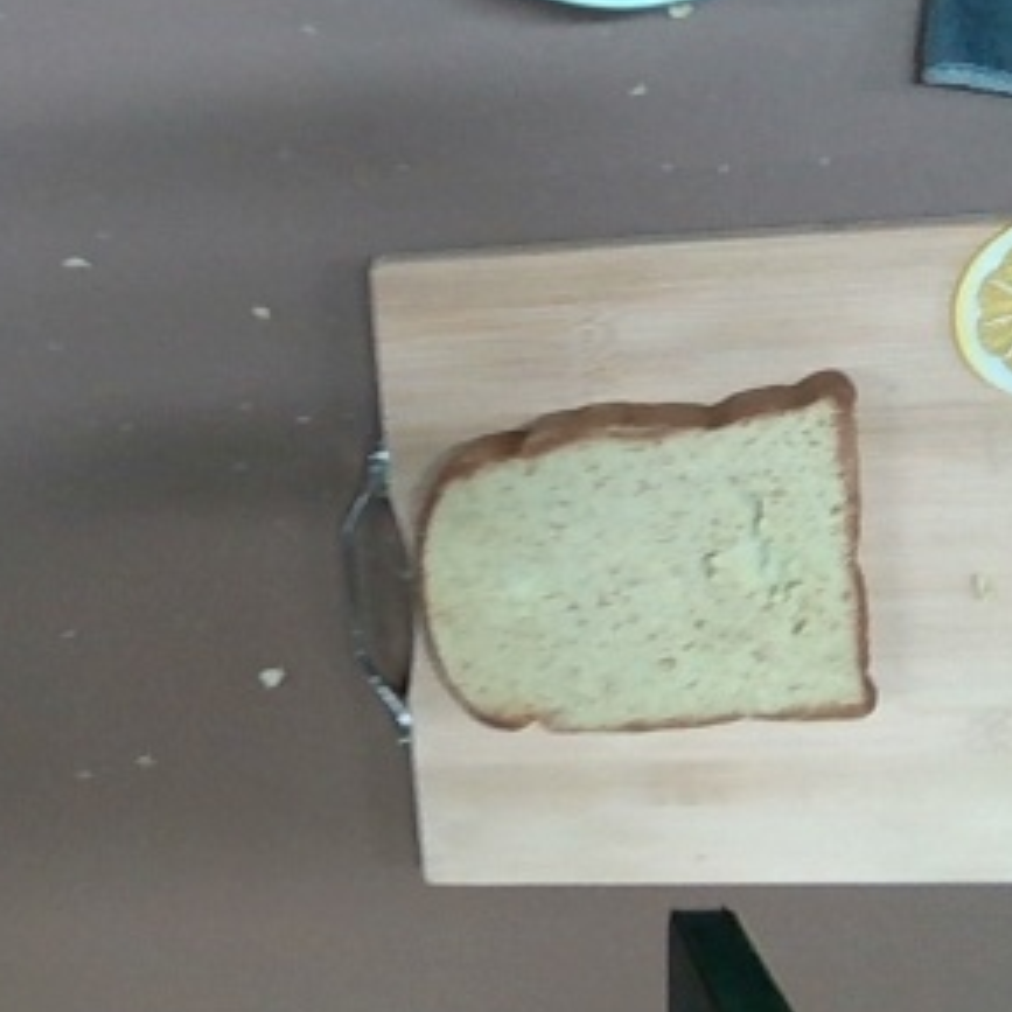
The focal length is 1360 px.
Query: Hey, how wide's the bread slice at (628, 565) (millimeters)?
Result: 137 mm
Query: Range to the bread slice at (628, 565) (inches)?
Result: 17.1 in
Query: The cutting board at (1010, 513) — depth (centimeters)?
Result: 43.2 cm
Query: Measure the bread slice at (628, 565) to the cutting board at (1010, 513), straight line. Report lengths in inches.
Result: 4.9 in
